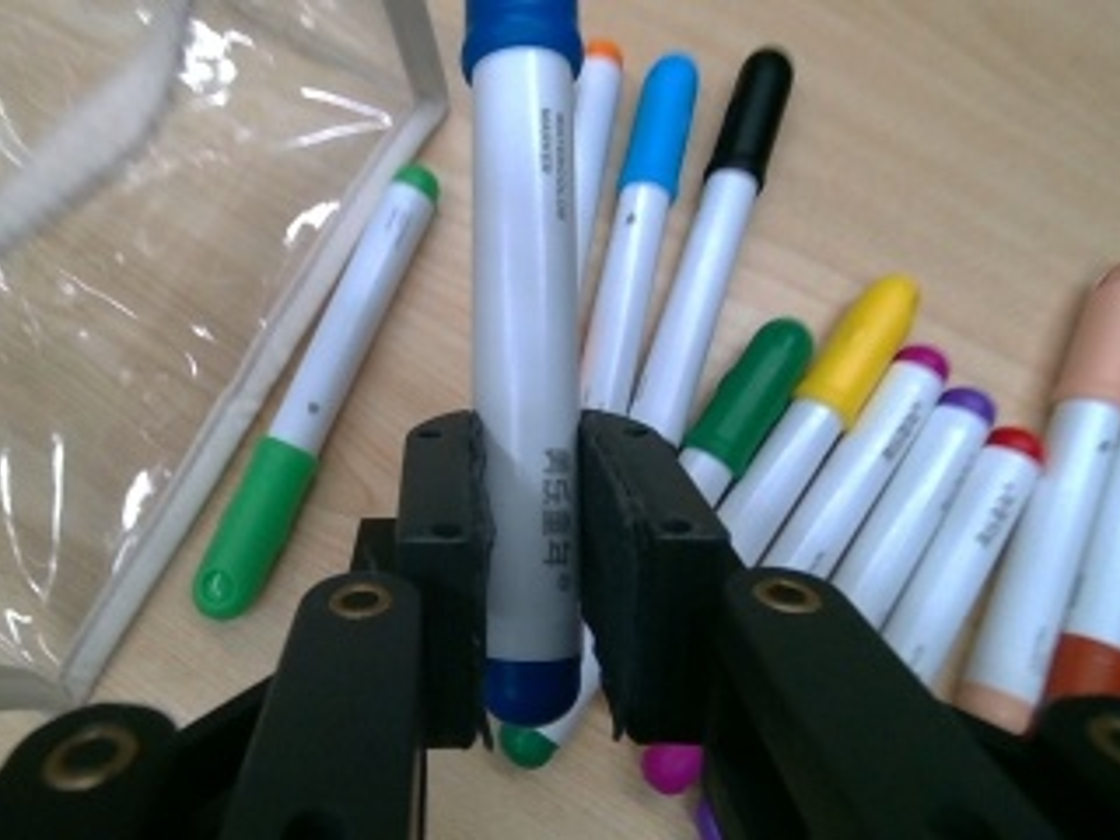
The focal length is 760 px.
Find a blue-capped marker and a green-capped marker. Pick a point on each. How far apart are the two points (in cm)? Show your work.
Blue-capped marker: pixel (519, 47), depth ≈ 10.3 cm
Green-capped marker: pixel (264, 509), depth ≈ 19.4 cm
Gap in the image plane ≈ 9.4 cm
Depth gap = 19.4 − 10.3 = 9.1 cm
Straight-line distance = √(gap in the image plane² + depth gap²) = √(9.4² + 9.1²) = 13.1 cm
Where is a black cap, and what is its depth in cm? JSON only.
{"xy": [764, 85], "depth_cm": 21.9}
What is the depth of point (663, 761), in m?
0.179
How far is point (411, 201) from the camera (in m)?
0.214
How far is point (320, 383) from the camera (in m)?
0.202
